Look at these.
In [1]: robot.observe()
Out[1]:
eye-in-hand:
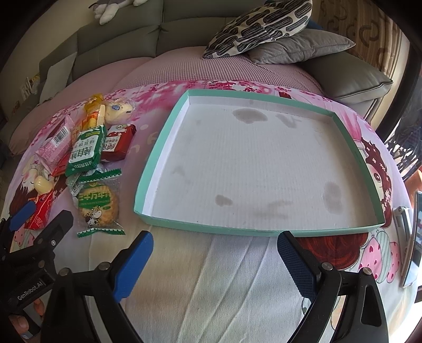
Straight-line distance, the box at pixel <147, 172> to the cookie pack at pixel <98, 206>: 70mm.
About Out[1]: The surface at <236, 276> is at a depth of 129mm.
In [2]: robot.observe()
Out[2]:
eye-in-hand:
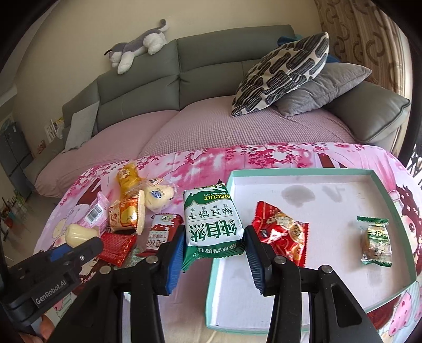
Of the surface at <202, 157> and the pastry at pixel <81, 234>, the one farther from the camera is the surface at <202, 157>.
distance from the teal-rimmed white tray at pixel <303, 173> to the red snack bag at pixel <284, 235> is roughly 135mm
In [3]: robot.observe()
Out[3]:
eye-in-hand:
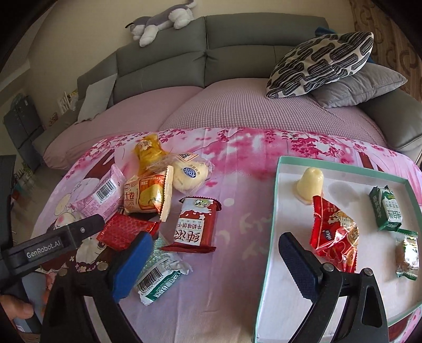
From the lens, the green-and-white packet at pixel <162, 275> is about 137mm away.
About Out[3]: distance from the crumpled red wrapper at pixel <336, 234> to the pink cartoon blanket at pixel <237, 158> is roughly 197mm
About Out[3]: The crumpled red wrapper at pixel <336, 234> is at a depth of 111mm.
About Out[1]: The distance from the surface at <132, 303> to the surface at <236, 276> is 105mm.
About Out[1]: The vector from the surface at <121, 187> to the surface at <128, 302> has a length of 136mm.
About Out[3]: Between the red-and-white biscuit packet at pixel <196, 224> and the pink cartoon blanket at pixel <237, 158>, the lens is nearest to the red-and-white biscuit packet.
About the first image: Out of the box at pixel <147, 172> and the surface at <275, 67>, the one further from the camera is the surface at <275, 67>.
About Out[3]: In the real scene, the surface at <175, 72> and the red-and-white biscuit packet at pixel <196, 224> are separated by 964mm, point to point.
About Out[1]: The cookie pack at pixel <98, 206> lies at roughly 145mm from the camera.
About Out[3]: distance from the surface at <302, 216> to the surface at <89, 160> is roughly 517mm
